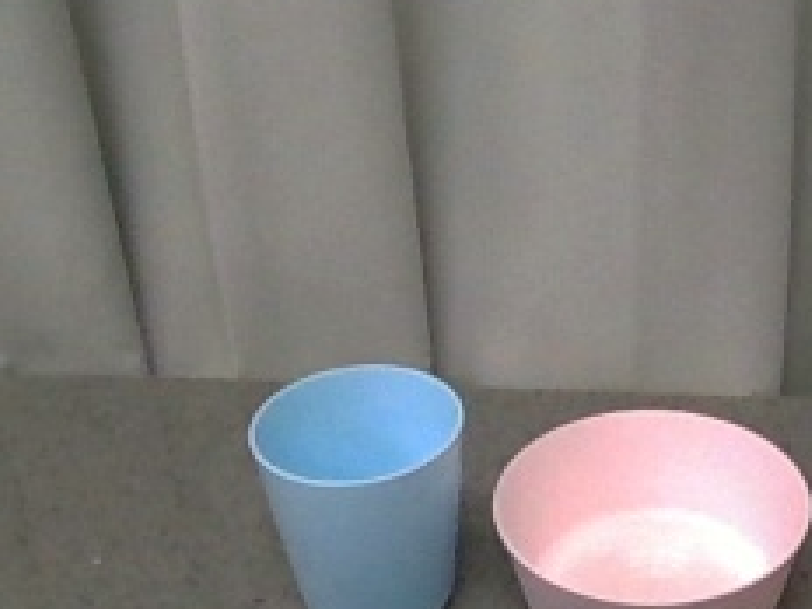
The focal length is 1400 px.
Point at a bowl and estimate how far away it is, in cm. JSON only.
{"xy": [652, 523], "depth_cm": 58.0}
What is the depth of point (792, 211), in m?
0.661
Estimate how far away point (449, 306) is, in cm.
68.3
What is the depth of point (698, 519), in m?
0.578
